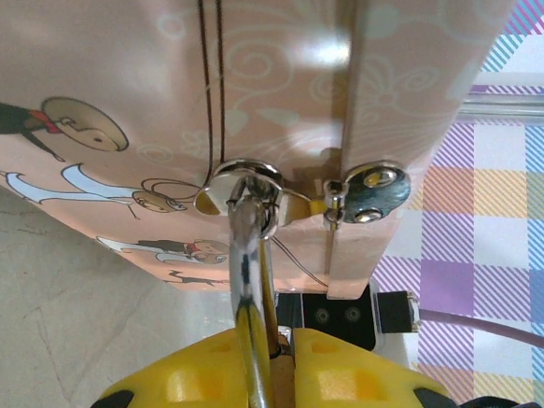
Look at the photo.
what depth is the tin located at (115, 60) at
5.1 cm
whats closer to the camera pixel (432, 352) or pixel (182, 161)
Pixel (182, 161)
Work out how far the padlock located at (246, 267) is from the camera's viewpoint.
6.1 cm
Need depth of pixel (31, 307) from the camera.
10.9 cm
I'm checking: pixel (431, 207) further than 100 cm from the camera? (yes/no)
No
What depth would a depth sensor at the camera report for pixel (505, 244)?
63.6 cm
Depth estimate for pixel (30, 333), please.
10.9 cm
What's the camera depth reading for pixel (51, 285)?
11.7 cm
